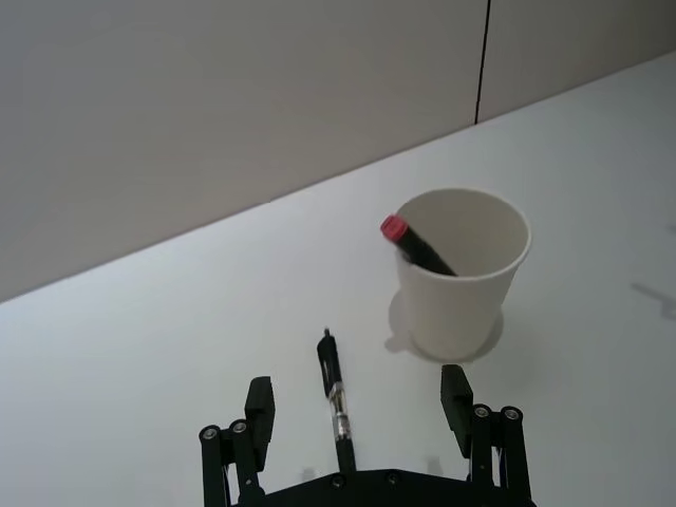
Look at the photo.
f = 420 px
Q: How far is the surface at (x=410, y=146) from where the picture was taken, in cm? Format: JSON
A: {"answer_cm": 54.0}
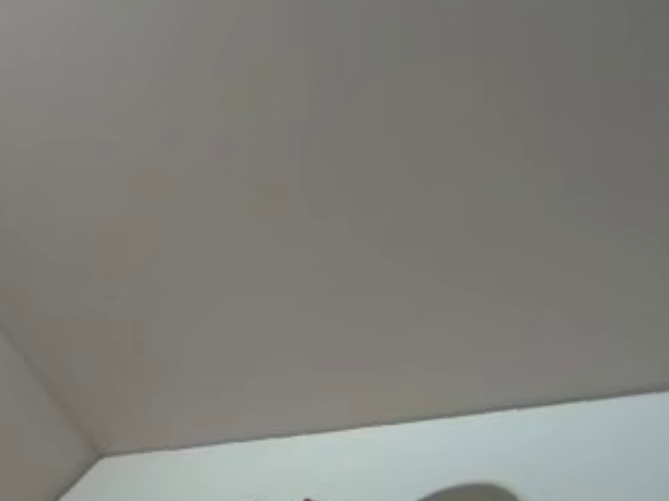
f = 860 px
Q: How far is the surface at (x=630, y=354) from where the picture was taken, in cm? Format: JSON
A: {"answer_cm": 56.8}
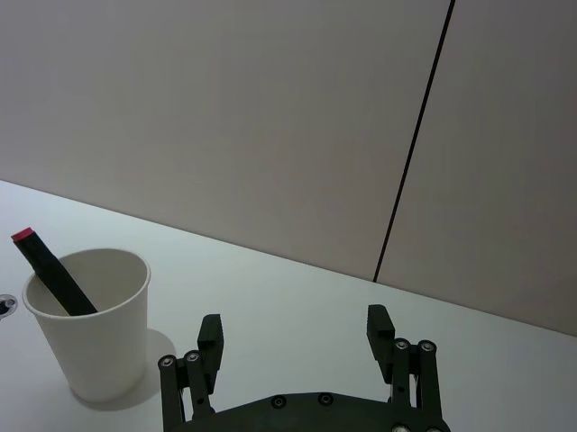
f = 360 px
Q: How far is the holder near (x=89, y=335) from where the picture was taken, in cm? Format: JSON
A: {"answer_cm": 25.4}
